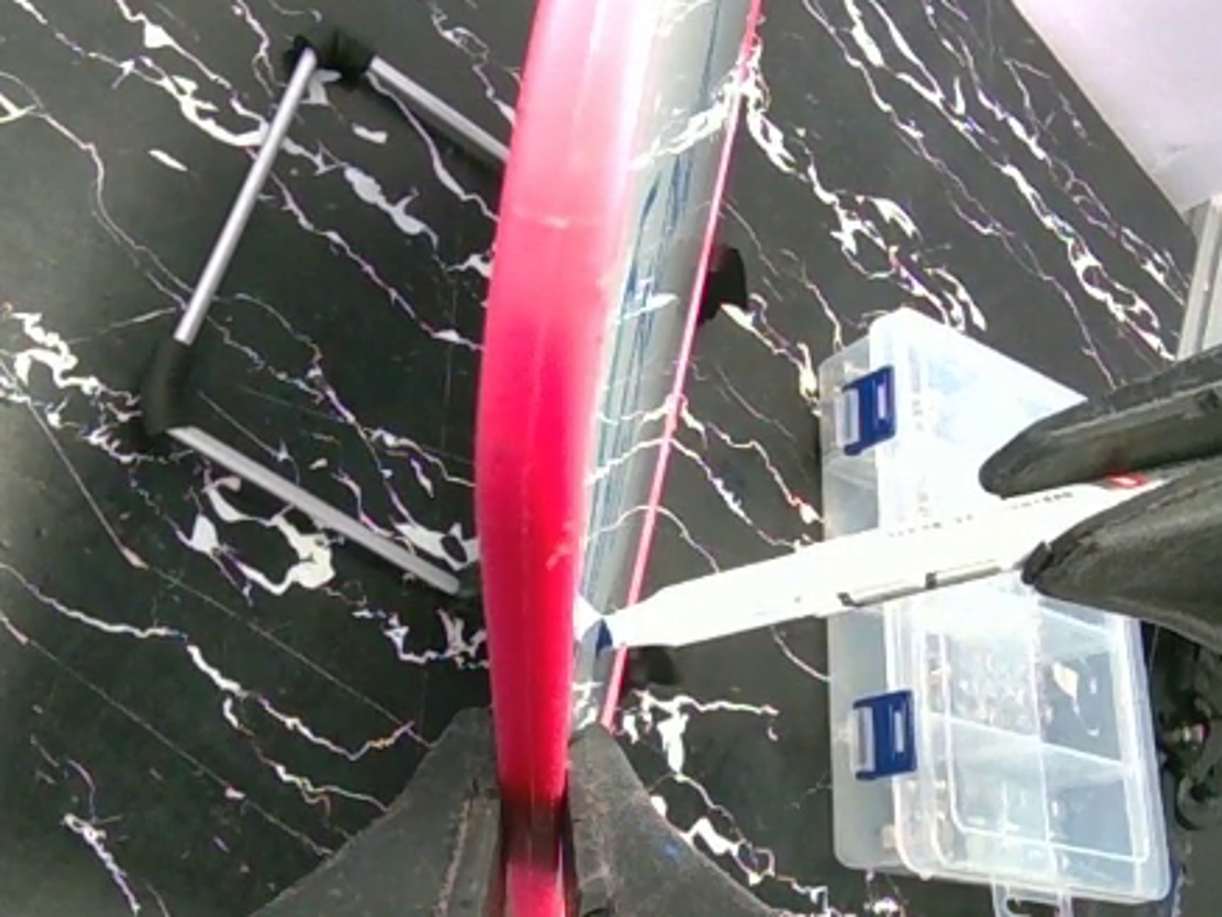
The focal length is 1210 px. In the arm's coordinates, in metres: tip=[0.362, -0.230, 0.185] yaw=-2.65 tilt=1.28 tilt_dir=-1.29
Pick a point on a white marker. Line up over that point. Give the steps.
White marker: at (865, 568)
Spot straight below the gripper: (132, 868)
Gap right in the image ≈ 0.041 m
Gap up in the image ≈ 0.024 m
Image right, in the arm's axes = (cos(yaw), sin(yaw)) = (cos(-2.65), sin(-2.65)) = (-0.882, -0.472)
Image up, in the arm's axes = (-sin(yaw), cos(yaw)) = (0.472, -0.882)
Move = gap right × image right + gap up × image up = 0.041 × (-0.882, -0.472) + 0.024 × (0.472, -0.882) = (-0.025, -0.041) m
Target = tip + move = (0.362, -0.230) + (-0.025, -0.041) = (0.337, -0.271) m
Length of the move = √((-0.025)² + (-0.041)²) = 0.048 m
Lined up before moving (within 0.02 m)? 0.048 ≥ 0.02, so no
